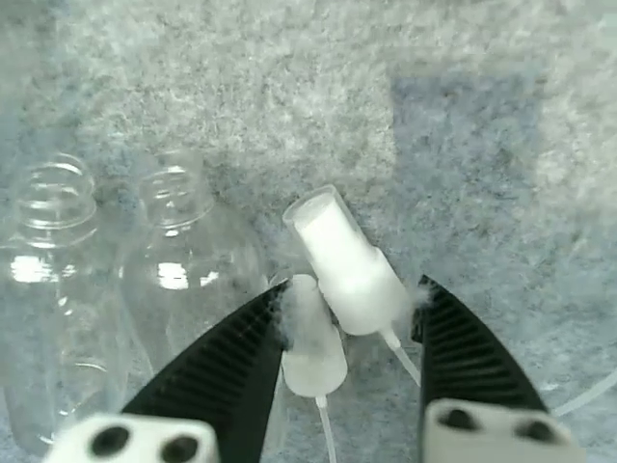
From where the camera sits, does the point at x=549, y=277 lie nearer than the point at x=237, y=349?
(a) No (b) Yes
(a)
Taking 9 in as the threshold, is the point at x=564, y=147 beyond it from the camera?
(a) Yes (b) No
(b)
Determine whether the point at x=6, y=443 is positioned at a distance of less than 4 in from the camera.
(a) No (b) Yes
(a)
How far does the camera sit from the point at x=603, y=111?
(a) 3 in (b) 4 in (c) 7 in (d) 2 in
(b)
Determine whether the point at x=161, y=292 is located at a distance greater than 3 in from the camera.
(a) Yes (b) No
(a)
